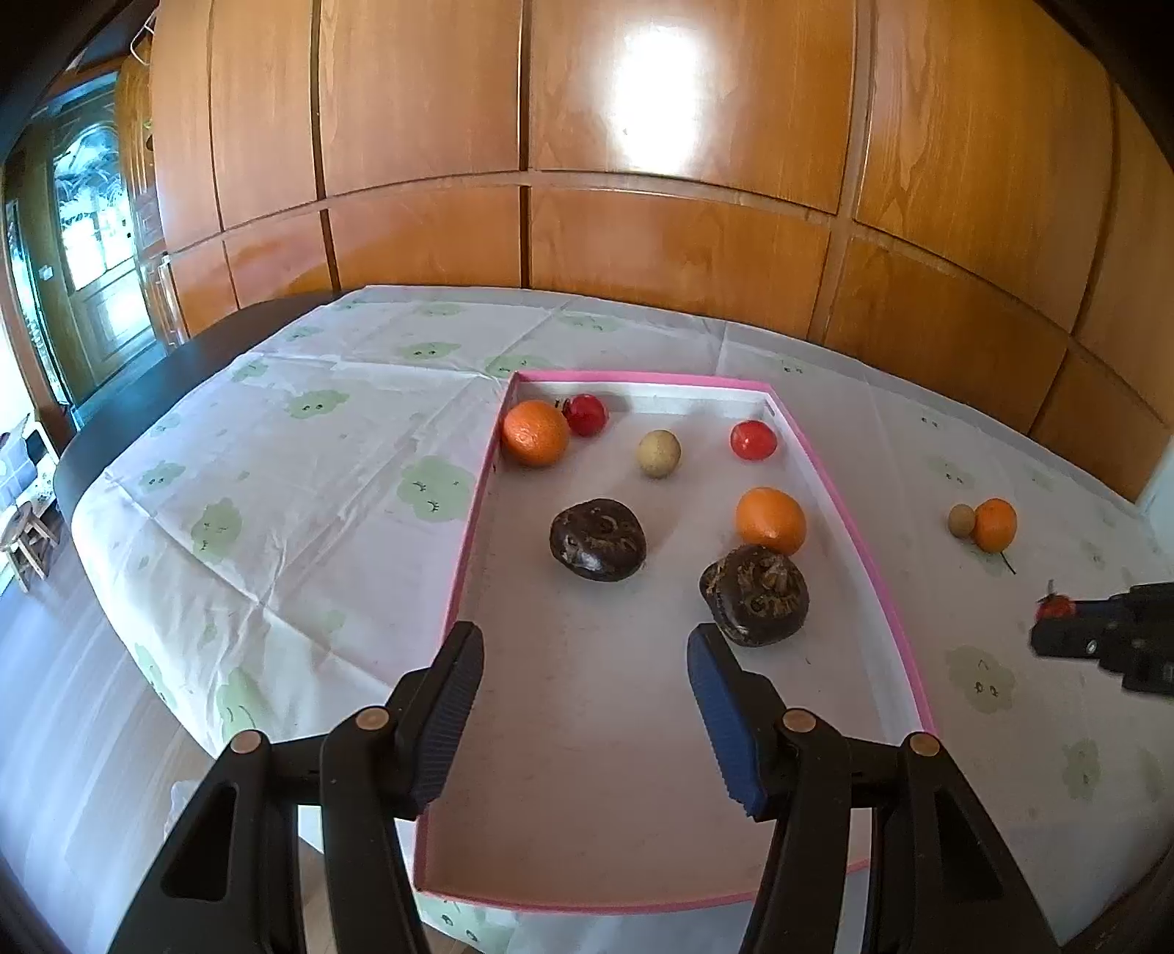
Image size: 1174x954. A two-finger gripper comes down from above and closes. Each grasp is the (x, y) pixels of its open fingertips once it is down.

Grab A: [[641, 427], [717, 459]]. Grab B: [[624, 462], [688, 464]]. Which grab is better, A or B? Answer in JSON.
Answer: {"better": "B", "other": "misses"}

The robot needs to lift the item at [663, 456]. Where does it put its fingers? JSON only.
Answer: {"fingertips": [[619, 446], [699, 482]]}

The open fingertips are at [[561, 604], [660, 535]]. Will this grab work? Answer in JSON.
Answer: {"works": true}

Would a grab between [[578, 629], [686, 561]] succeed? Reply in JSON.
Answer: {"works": false, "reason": "slips"}

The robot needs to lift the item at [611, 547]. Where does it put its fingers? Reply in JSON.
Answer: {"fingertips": [[530, 552], [664, 561]]}

